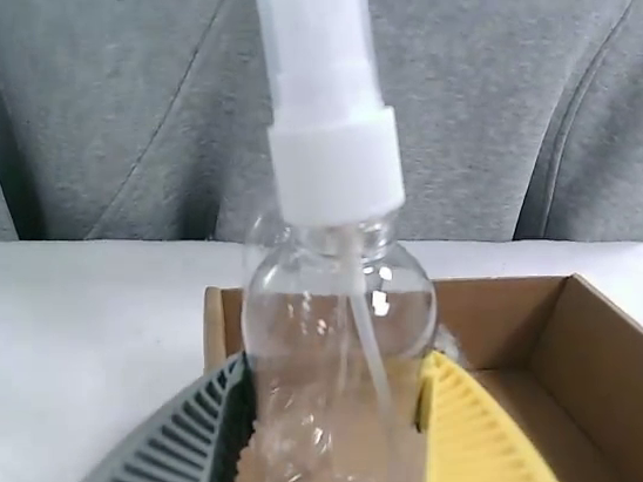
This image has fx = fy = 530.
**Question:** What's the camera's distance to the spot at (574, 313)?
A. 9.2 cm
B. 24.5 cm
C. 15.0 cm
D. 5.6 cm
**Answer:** B

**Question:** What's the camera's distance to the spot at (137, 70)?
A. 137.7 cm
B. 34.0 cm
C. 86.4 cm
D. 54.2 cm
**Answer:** B

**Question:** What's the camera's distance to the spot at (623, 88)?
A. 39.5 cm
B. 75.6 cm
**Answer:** A

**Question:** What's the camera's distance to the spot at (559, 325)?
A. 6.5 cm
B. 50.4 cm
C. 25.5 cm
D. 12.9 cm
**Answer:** C

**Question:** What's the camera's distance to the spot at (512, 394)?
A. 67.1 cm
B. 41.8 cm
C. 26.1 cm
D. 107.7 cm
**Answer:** C

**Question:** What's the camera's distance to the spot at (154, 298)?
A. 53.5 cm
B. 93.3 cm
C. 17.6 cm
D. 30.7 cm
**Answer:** D

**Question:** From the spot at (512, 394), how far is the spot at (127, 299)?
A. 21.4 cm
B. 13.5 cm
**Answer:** A

